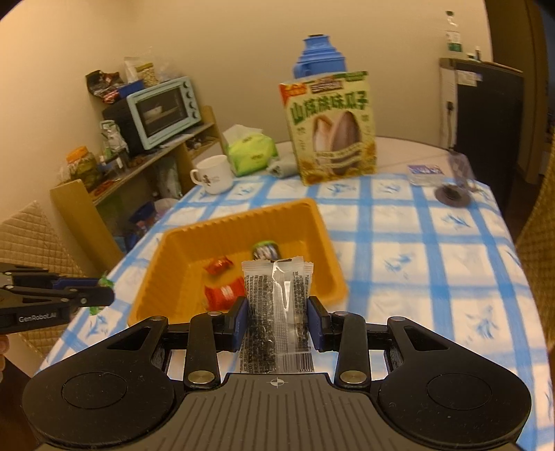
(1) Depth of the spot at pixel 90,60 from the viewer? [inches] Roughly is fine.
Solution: Roughly 34 in.
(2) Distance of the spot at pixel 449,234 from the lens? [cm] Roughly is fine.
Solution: Maybe 38 cm.
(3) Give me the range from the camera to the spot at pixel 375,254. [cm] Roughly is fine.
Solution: The spot at pixel 375,254 sits about 38 cm away.
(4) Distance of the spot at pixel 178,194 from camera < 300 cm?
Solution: Yes
